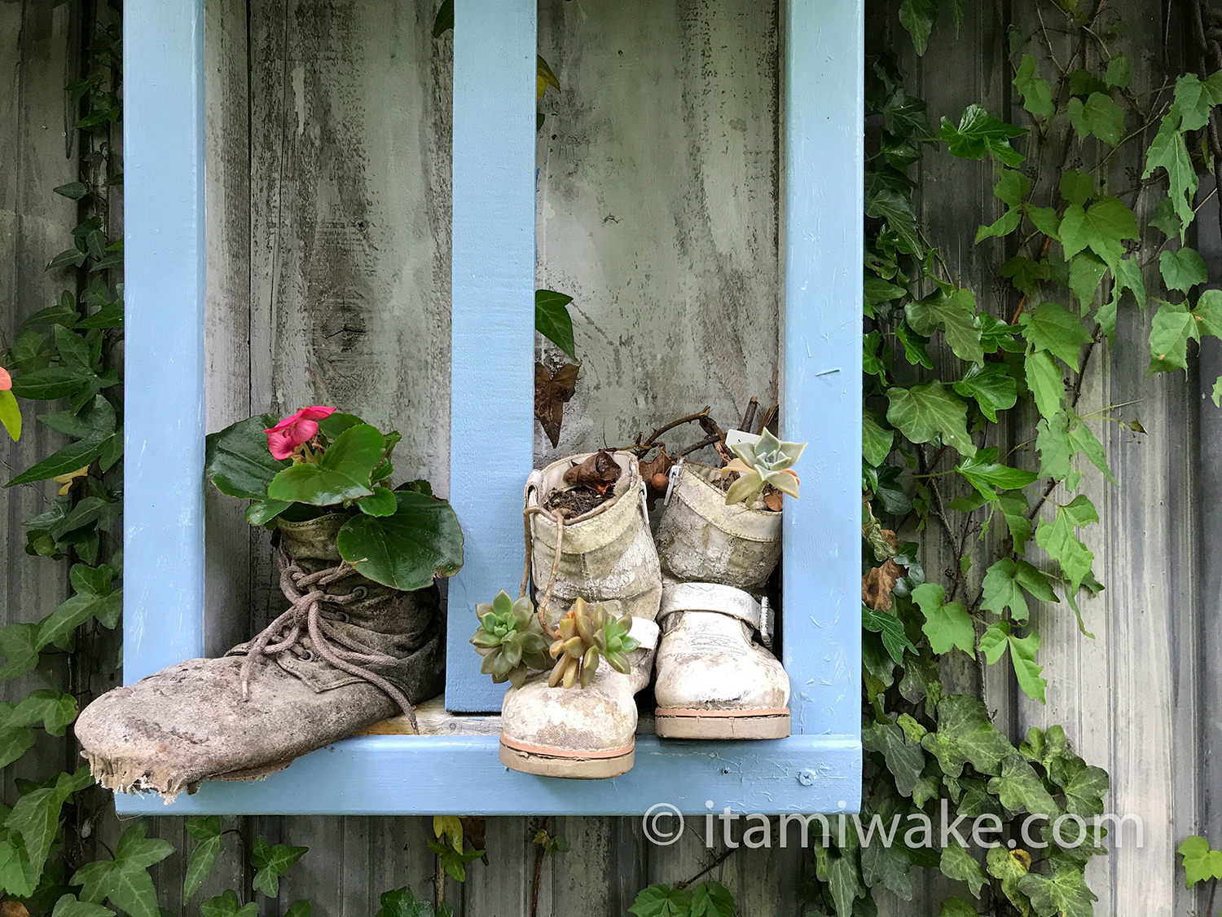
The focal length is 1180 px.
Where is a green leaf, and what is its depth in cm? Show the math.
Location: (405, 543)
Opposite edges: (340, 550), (462, 537)
Apparent size = sqrt((462 - 340)^2 + (550 - 537)^2) = 123 px
True size ≈ 8.3 cm
Distance = focal length * true size / apparent size = 1180 * 8.3 / 123 = 79.6 cm
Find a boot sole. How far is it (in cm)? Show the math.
Location: (567, 760)
Opposite edges: (500, 757), (633, 763)
Apparent size = sqrt((633 - 500)^2 + (763 - 757)^2) = 133 px
True size ≈ 7.8 cm
Distance = focal length * true size / apparent size = 1180 * 7.8 / 133 = 69.2 cm
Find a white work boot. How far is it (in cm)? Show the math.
Location: (605, 582)
Opposite edges: (571, 775), (615, 452)
Apparent size = sqrt((615 - 571)^2 + (775 - 452)^2) = 326 px
True size ≈ 21.2 cm
Distance = focal length * true size / apparent size = 1180 * 21.2 / 326 = 76.7 cm
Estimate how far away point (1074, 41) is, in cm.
106.1
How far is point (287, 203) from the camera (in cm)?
103.0
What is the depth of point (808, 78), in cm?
81.5
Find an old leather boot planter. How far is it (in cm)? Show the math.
Location: (274, 680)
Opposite edges: (94, 772), (435, 596)
Apparent size = sqrt((435 - 94)^2 + (772 - 596)^2) = 384 px
True size ≈ 25.2 cm
Distance = focal length * true size / apparent size = 1180 * 25.2 / 384 = 77.4 cm
